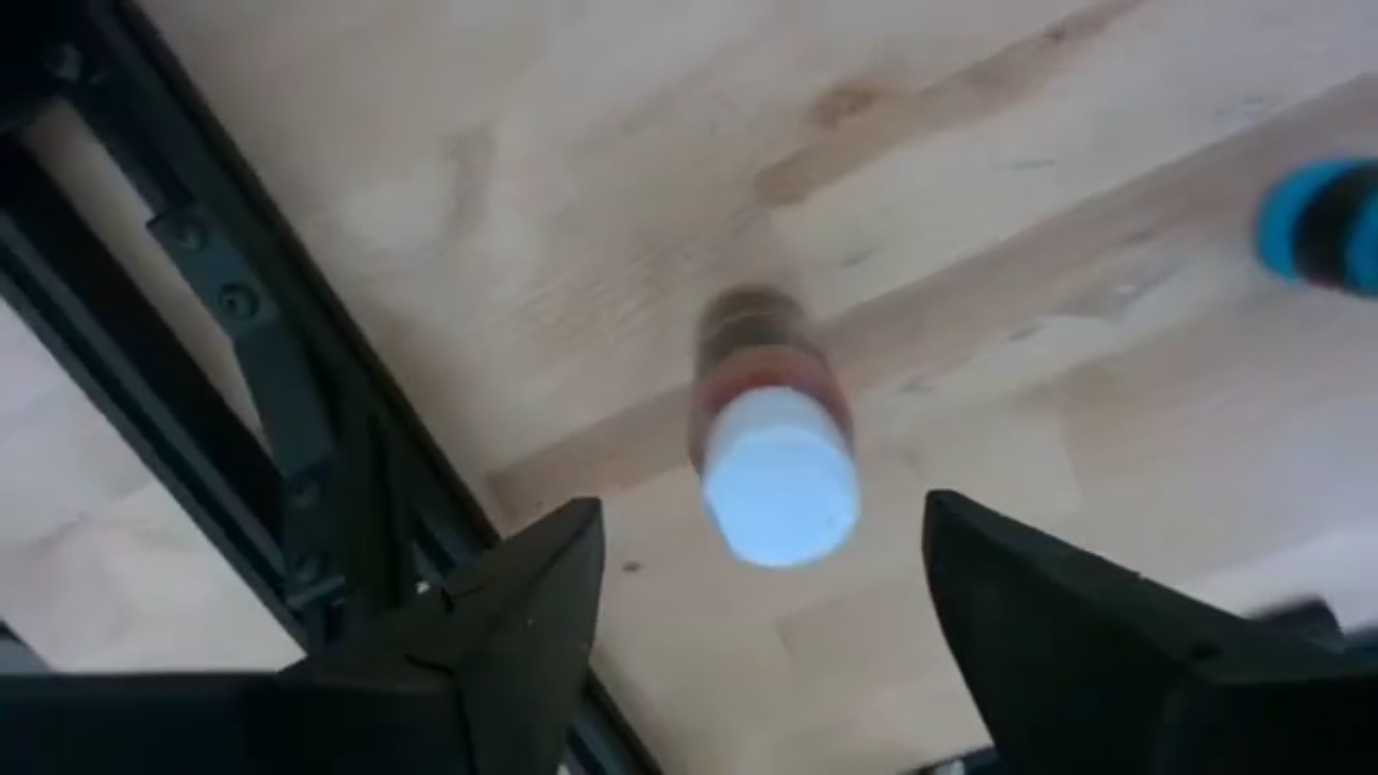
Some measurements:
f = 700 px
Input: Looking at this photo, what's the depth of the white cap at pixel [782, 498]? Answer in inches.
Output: Close to 4.7 inches.
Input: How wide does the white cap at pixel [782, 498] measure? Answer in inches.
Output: 1.0 inches wide.
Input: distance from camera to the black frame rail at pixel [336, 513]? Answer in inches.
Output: Roughly 6.8 inches.
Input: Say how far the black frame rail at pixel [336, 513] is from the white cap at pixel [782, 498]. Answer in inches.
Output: Around 4.6 inches, point to point.
